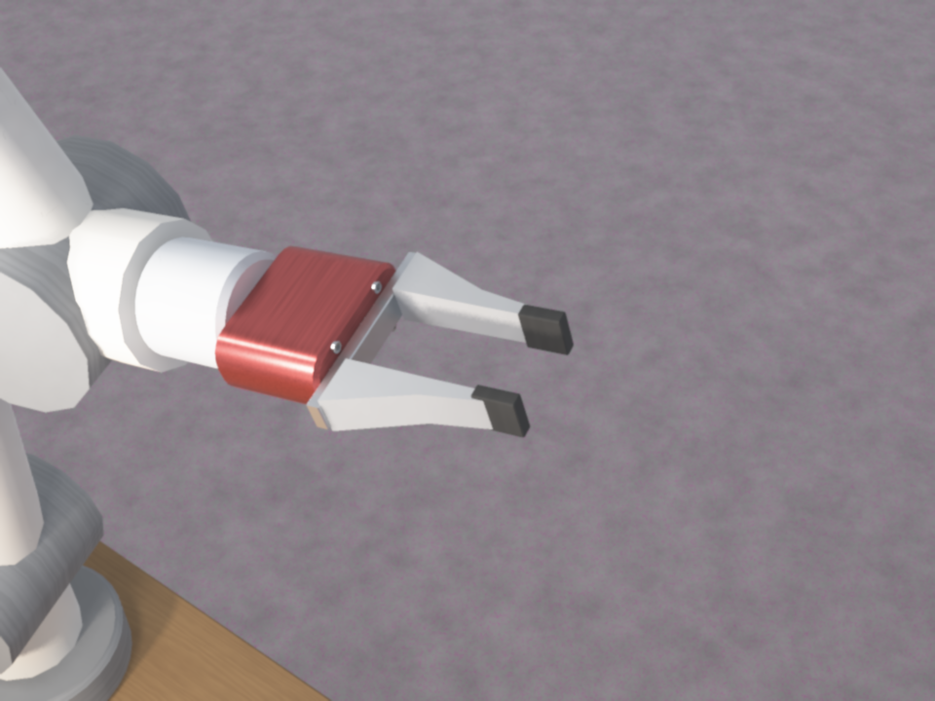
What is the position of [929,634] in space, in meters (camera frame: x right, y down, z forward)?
(0.700, 0.430, 1.881)

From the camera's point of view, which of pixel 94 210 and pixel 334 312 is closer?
pixel 334 312

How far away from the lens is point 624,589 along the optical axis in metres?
1.96

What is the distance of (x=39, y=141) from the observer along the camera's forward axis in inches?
20.90

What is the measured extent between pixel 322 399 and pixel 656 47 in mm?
2863

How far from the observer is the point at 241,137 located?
2.92m

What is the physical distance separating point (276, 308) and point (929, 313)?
2.13 metres

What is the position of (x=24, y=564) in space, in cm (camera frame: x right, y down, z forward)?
(-24.9, 12.0, 70.0)

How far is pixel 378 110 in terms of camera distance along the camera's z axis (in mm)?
2992

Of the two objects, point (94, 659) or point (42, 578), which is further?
point (94, 659)

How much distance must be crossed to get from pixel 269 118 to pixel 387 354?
89.6 cm

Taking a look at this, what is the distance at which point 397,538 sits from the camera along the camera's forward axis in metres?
2.04

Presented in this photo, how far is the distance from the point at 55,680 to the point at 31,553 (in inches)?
4.00

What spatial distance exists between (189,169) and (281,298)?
2416mm

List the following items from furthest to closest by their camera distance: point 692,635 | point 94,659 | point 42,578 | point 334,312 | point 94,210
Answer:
point 692,635
point 94,659
point 42,578
point 94,210
point 334,312

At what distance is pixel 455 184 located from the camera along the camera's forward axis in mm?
2761

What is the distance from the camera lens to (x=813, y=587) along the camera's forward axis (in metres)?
1.95

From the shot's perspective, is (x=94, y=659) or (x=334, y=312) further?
(x=94, y=659)

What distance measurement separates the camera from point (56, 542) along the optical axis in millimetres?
719

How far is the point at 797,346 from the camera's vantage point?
235.1 cm

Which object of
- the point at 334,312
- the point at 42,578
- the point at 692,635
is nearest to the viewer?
the point at 334,312

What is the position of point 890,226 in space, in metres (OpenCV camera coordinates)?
(0.890, -0.261, 2.610)
